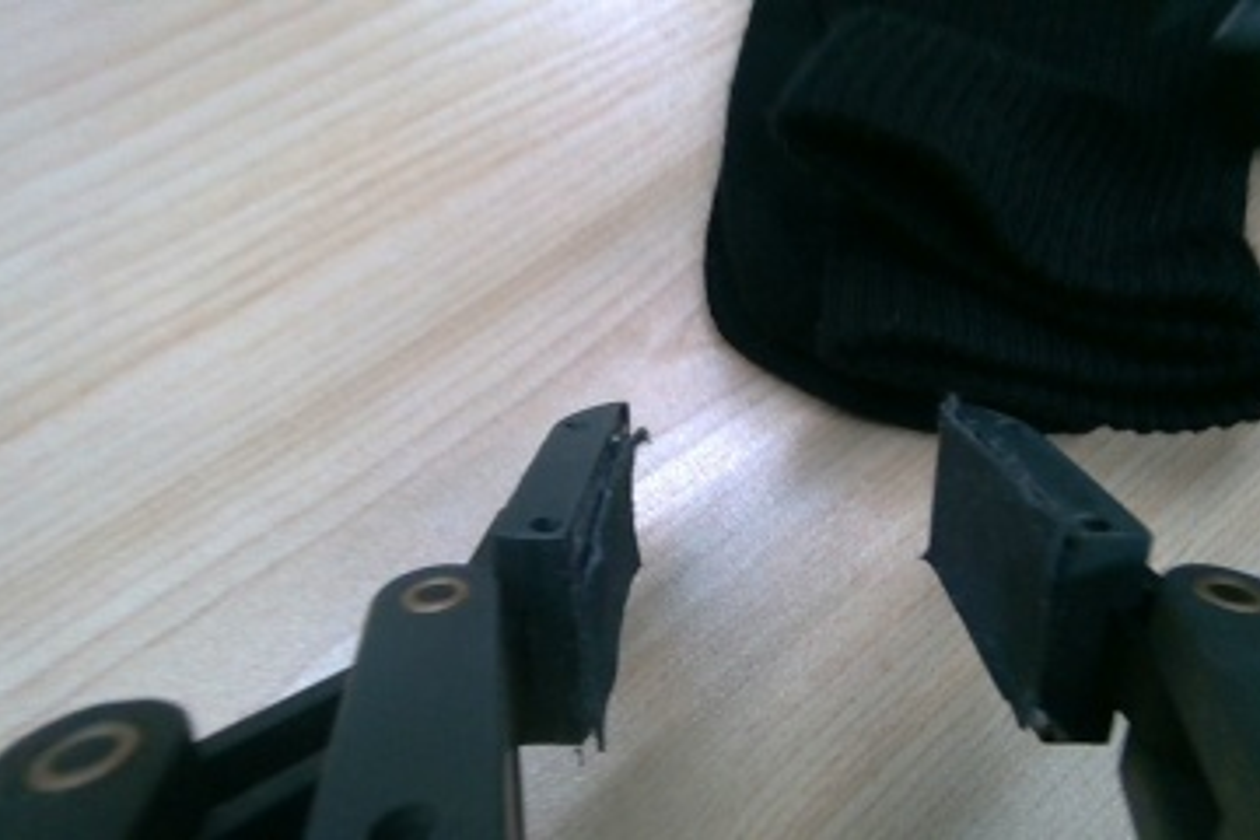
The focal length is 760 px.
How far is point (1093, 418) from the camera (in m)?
0.119
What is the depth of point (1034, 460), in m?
0.076
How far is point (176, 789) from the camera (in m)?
0.053
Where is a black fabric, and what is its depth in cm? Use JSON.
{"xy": [978, 243], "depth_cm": 12.0}
